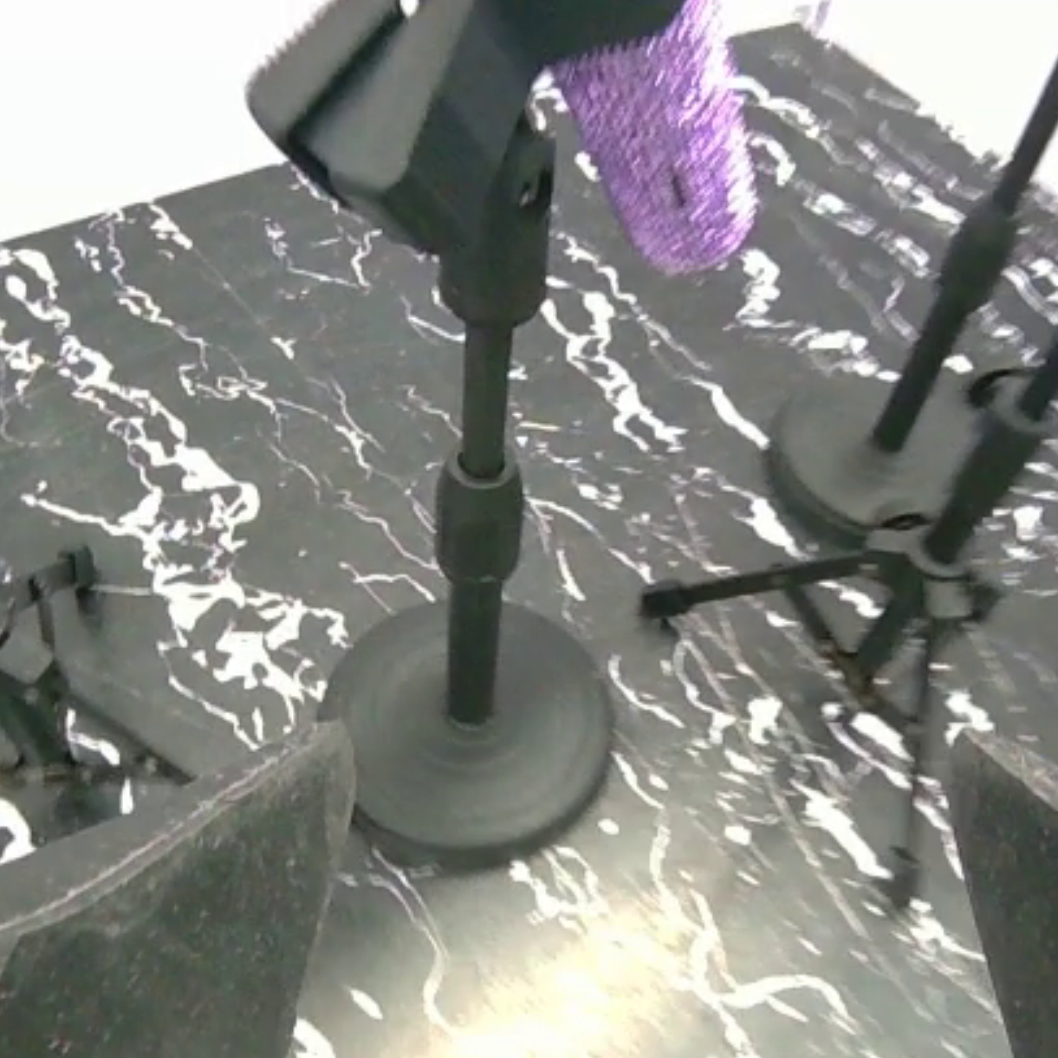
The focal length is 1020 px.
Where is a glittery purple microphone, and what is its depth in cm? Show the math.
Location: (656, 105)
Edge pixels: (600, 175), (741, 115)
Span in pixels = sqrt((741 - 600)^2 + (175 - 115)^2) = 153 px
True span ≈ 3.5 cm
Distance = focal length * true span / span in pixels = 1020 * 3.5 / 153 = 23.3 cm
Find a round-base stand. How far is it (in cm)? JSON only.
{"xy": [458, 799], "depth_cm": 35.3}
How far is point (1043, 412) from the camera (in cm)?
28.5
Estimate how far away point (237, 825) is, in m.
0.111
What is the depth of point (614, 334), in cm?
51.5
